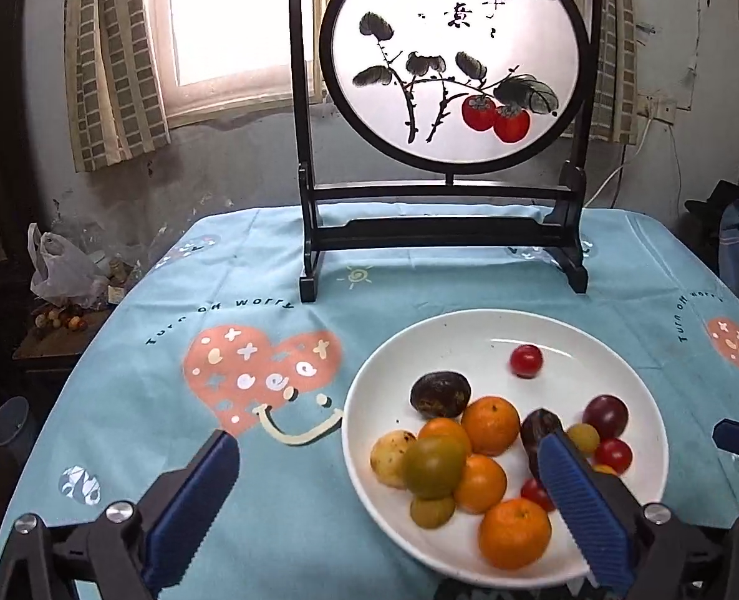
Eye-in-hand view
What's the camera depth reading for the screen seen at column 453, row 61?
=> About 35.9 centimeters
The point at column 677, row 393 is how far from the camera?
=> About 28.0 centimeters
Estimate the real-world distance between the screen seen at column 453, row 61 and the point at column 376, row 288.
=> About 28.1 centimeters
